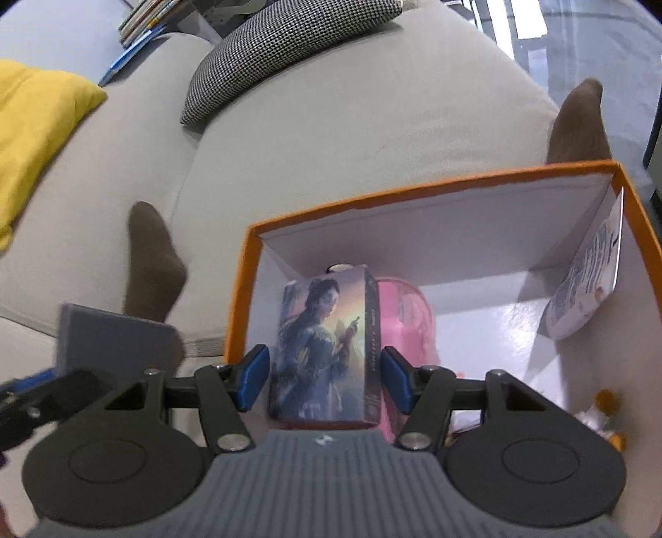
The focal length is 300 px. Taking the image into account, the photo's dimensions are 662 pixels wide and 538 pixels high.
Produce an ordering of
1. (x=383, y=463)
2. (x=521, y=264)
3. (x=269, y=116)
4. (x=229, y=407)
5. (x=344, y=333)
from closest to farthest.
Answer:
(x=383, y=463) → (x=229, y=407) → (x=344, y=333) → (x=521, y=264) → (x=269, y=116)

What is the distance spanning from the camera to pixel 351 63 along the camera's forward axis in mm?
390

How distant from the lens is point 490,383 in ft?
0.254

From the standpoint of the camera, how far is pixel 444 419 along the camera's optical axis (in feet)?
0.215

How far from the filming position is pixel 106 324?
13.2cm

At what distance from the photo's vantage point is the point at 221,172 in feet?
1.385

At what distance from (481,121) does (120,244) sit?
1.681 feet

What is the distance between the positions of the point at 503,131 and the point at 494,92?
0.212 ft

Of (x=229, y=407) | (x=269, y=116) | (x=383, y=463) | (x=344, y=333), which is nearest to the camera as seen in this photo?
(x=383, y=463)

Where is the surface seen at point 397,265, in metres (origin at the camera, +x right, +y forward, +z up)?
(0.041, 0.180, 0.008)

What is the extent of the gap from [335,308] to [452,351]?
104mm

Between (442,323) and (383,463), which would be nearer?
(383,463)

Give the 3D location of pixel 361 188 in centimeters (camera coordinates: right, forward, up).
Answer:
(3.0, 27.5, 8.2)

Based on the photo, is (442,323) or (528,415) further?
(442,323)

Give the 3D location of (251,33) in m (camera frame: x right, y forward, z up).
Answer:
(-0.148, 0.452, 0.476)

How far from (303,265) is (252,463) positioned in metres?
0.129

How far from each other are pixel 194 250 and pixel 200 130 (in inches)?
14.83

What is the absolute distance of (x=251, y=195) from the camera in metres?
0.357

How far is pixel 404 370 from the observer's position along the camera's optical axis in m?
0.101

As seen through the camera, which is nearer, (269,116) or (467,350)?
(467,350)

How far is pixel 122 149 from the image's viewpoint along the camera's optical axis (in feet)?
1.471

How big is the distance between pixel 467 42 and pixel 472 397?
1.503 ft

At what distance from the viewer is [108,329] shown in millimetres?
132
